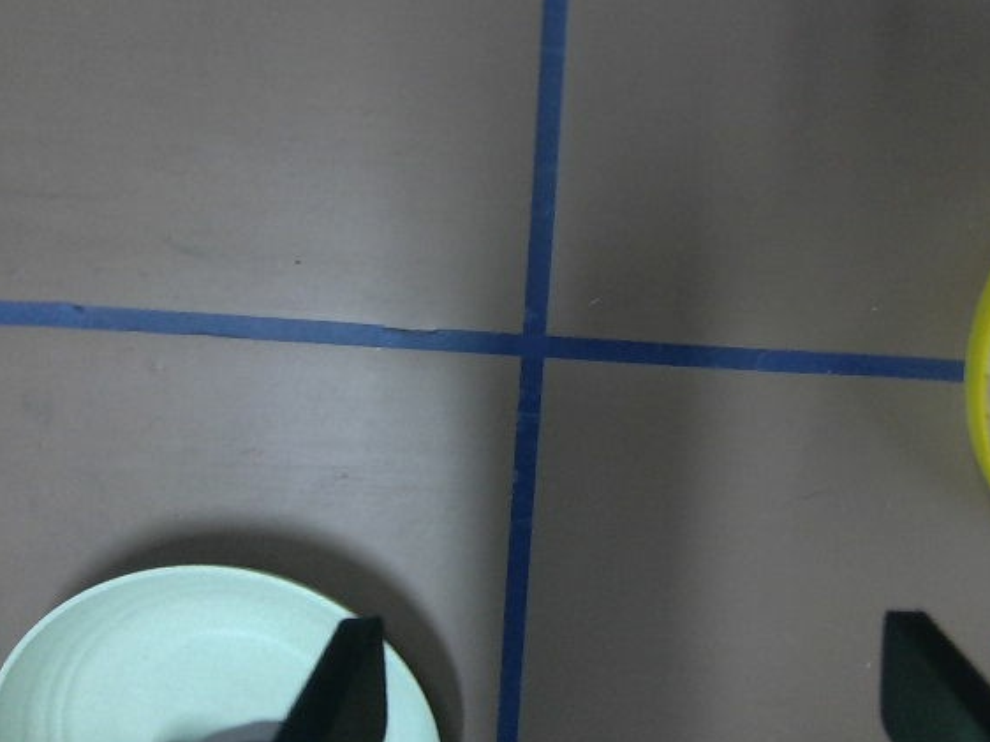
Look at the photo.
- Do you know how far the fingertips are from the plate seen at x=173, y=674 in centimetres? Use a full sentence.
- The plate seen at x=173, y=674 is located 29.9 centimeters from the end effector's fingertips.
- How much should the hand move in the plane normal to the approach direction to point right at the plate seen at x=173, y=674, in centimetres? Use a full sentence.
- It's 19.1 centimeters to the left and 11.6 centimeters down in the gripper's frame.
